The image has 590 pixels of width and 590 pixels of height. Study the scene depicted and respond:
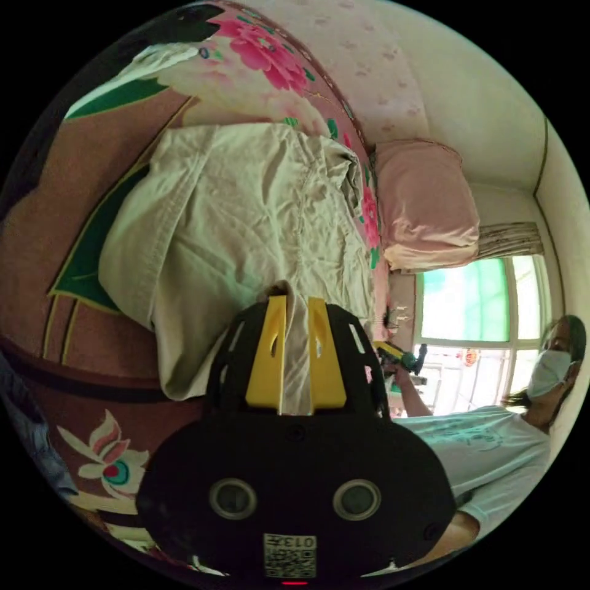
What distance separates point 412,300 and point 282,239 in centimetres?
146.3

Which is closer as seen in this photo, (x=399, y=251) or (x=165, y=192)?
(x=165, y=192)

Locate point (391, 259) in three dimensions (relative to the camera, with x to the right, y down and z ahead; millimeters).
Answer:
(728, -316, 1202)

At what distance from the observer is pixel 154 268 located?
95 mm

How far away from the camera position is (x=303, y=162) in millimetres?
280

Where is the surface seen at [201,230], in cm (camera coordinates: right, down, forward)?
(-8.4, -6.1, 13.2)

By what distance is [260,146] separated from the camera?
0.615 feet

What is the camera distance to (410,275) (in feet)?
4.376

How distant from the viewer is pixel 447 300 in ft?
4.029

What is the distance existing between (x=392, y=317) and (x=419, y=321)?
1.382 ft

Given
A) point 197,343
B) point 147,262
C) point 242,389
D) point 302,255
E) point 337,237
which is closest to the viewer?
point 242,389

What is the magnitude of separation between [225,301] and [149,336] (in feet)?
0.256

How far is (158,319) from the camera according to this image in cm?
10.3

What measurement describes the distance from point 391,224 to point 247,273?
1.174 m

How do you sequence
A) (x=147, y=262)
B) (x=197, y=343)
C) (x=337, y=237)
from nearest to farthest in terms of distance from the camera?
1. (x=147, y=262)
2. (x=197, y=343)
3. (x=337, y=237)

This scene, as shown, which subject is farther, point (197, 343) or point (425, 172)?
point (425, 172)

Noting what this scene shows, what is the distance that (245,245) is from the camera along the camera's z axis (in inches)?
6.62

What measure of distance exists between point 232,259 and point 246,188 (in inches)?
3.34

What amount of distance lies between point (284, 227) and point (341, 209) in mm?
265

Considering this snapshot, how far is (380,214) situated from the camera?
102.8 cm

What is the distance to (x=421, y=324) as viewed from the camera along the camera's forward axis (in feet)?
4.163

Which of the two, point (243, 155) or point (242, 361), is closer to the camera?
point (242, 361)

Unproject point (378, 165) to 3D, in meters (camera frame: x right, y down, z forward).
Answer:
(0.636, -1.047, 1.010)
